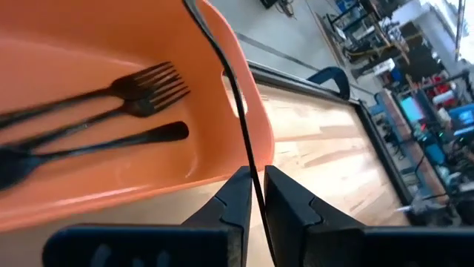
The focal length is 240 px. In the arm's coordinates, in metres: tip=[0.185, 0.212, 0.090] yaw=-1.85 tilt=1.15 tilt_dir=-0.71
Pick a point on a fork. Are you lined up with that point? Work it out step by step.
Fork: pixel (145, 107)
Where the gripper would land if lowered vertically: (155, 224)
Offset right in the image ≈ -0.032 m
Offset up in the image ≈ 0.089 m
Image right, in the arm's axes = (cos(yaw), sin(yaw)) = (cos(-1.85), sin(-1.85)) = (-0.276, -0.961)
Image up, in the arm's axes = (-sin(yaw), cos(yaw)) = (0.961, -0.276)
Move = offset right · image right + offset up · image up = -0.032 · (-0.276, -0.961) + 0.089 · (0.961, -0.276) = (0.094, 0.006) m
New position = tip + move = (0.185, 0.212) + (0.094, 0.006) = (0.279, 0.218) m
Length of the move = √(0.094² + 0.006²) = 0.094 m
Lined up (within 0.02 m)? 0.094 ≥ 0.02, so no
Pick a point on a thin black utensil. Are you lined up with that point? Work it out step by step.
Thin black utensil: pixel (20, 162)
Where the gripper would land if lowered vertically: (155, 224)
Offset right in the image ≈ -0.086 m
Offset up in the image ≈ 0.016 m
Image right, in the arm's axes = (cos(yaw), sin(yaw)) = (cos(-1.85), sin(-1.85)) = (-0.276, -0.961)
Image up, in the arm's axes = (-sin(yaw), cos(yaw)) = (0.961, -0.276)
Move = offset right · image right + offset up · image up = -0.086 · (-0.276, -0.961) + 0.016 · (0.961, -0.276) = (0.039, 0.078) m
New position = tip + move = (0.185, 0.212) + (0.039, 0.078) = (0.224, 0.290) m
Length of the move = √(0.039² + 0.078²) = 0.087 m
Lined up (within 0.02 m)? 0.087 ≥ 0.02, so no
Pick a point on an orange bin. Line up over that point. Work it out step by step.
Orange bin: pixel (76, 43)
Where the gripper would land if lowered vertically: (155, 224)
Offset right in the image ≈ -0.094 m
Offset up in the image ≈ 0.107 m
Image right, in the arm's axes = (cos(yaw), sin(yaw)) = (cos(-1.85), sin(-1.85)) = (-0.276, -0.961)
Image up, in the arm's axes = (-sin(yaw), cos(yaw)) = (0.961, -0.276)
Move = offset right · image right + offset up · image up = -0.094 · (-0.276, -0.961) + 0.107 · (0.961, -0.276) = (0.129, 0.061) m
New position = tip + move = (0.185, 0.212) + (0.129, 0.061) = (0.314, 0.273) m
Length of the move = √(0.129² + 0.061²) = 0.143 m
Lined up already (within 0.02 m)? 0.143 ≥ 0.02, so no
